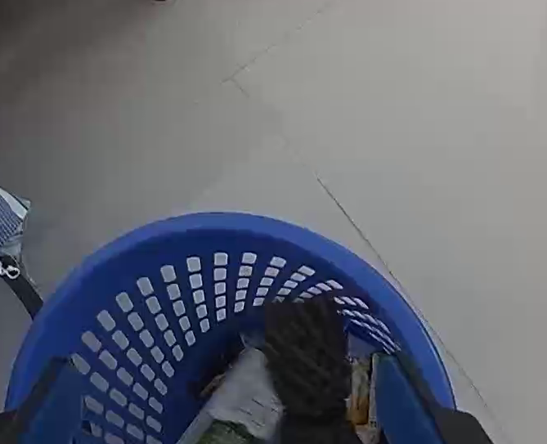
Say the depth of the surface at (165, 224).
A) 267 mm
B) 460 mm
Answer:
A
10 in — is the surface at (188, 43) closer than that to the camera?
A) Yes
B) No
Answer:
B
